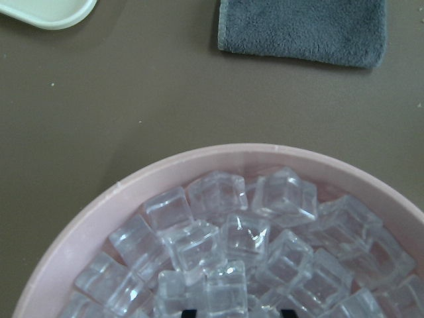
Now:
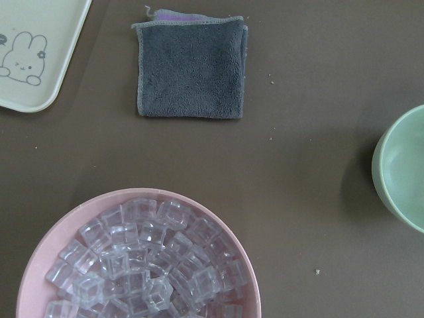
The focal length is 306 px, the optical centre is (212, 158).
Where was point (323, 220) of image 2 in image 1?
out of view
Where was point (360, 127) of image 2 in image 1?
out of view
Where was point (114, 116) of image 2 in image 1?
[176, 49]
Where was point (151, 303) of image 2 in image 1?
out of view
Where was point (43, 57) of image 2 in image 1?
out of view
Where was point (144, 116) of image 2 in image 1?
[223, 52]
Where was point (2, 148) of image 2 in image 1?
[2, 80]
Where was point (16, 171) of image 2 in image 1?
[19, 118]
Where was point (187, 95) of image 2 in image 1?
[298, 22]
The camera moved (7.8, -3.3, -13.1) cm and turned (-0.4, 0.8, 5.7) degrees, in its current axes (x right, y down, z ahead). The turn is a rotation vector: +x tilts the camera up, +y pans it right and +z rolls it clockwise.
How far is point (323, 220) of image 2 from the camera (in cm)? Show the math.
Match in image 1: out of view, so can't triangulate
Depth ≈ 34.8 cm
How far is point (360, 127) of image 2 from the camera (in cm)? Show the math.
Match in image 1: out of view, so can't triangulate
Depth ≈ 36.0 cm
